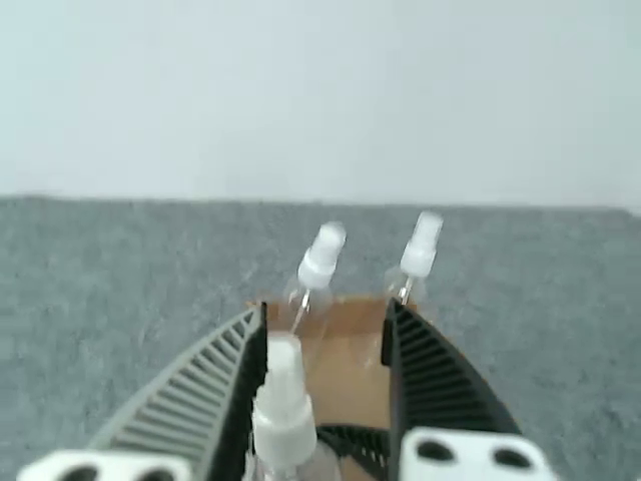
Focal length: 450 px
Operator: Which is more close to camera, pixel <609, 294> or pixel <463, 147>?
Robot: Pixel <609, 294>
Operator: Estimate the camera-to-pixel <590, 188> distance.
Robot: 654 mm
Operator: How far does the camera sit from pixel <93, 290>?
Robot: 378 mm
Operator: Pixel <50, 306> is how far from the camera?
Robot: 360 mm
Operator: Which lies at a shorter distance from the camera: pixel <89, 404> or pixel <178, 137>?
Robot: Pixel <89, 404>
